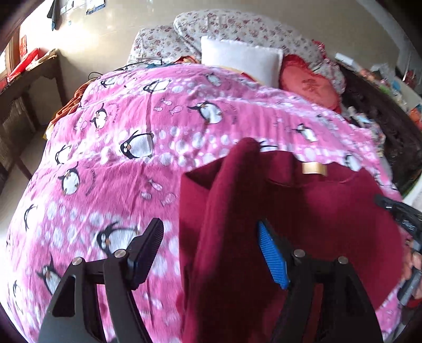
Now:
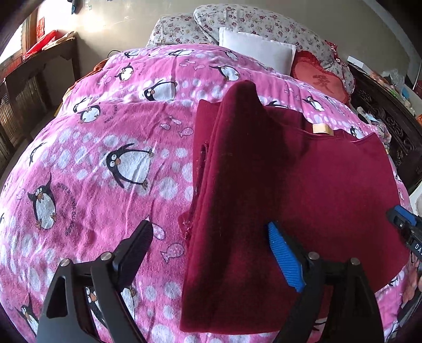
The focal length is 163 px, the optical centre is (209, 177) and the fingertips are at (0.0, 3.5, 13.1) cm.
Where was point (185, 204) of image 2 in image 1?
[175, 278]
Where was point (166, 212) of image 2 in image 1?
[160, 287]
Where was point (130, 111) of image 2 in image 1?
[109, 177]
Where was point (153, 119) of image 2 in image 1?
[133, 188]
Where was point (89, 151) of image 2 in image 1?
[79, 231]
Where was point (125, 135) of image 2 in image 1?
[108, 212]
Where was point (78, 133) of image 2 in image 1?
[64, 208]
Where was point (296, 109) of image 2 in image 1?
[286, 147]
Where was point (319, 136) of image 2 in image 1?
[311, 182]
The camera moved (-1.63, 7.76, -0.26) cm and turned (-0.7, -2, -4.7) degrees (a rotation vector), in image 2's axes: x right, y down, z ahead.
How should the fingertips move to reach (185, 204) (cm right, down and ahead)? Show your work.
In image 1: (175, 278)
Lens distortion: too large to triangulate
Depth ~ 15.0 cm
Right of the camera = (x - centre x) * depth / focal length = (185 - 209) * 15.0 / 163 = -2.2 cm
Down from the camera = (y - centre y) * depth / focal length = (204 - 177) * 15.0 / 163 = 2.5 cm
Offset = (right, down, depth) - fingertips = (-2.2, 2.5, 15.0) - (0.0, 3.5, 13.1) = (-2.2, -1.0, 1.9) cm
Between the fingers? no
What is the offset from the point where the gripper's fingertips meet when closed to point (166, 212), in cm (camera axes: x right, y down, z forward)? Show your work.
In image 1: (160, 287)
Lens distortion: too large to triangulate
Depth ~ 14.1 cm
Right of the camera ~ -3.9 cm
Down from the camera ~ 3.1 cm
Offset = (right, down, depth) - fingertips = (-3.9, 3.1, 14.1) - (0.0, 3.5, 13.1) = (-3.9, -0.4, 1.0) cm
Between the fingers? maybe
